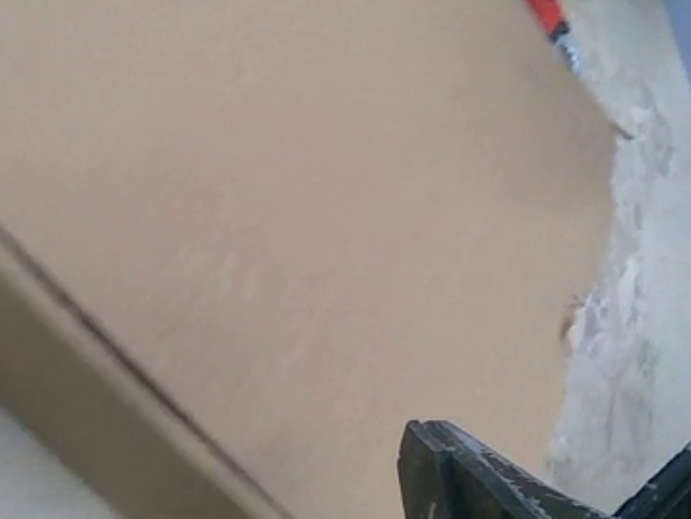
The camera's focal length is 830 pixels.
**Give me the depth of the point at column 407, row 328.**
25.2 centimeters.

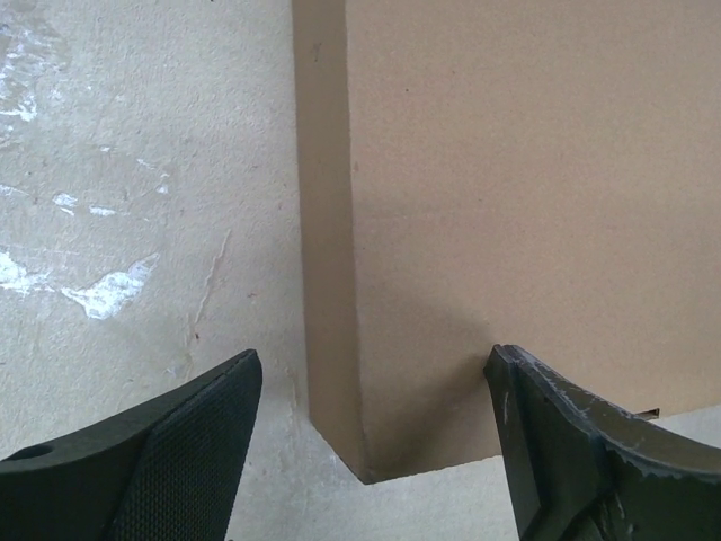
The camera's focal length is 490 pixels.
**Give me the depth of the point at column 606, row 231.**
16.6 centimeters.

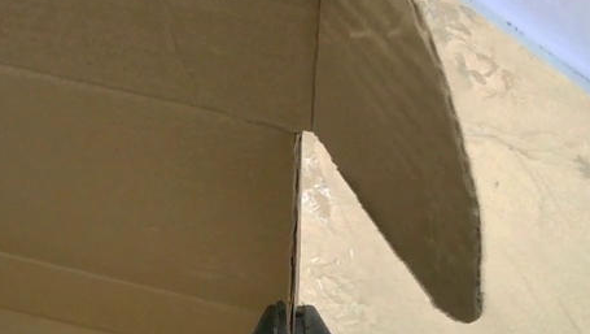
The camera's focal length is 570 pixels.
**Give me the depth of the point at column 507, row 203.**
41.2 centimeters.

